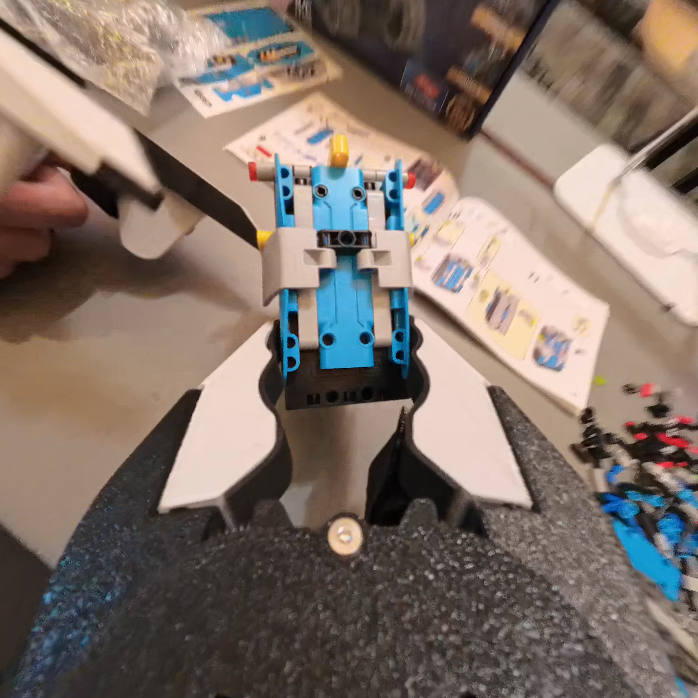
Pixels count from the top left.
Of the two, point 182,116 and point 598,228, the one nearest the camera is point 182,116.
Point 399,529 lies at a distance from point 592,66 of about 347 cm.
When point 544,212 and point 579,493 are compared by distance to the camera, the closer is point 579,493.
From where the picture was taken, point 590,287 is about 30 cm away.
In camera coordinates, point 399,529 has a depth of 5 cm.
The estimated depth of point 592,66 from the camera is 216 cm.
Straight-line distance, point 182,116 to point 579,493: 35 cm.
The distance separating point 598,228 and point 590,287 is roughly 9 cm.
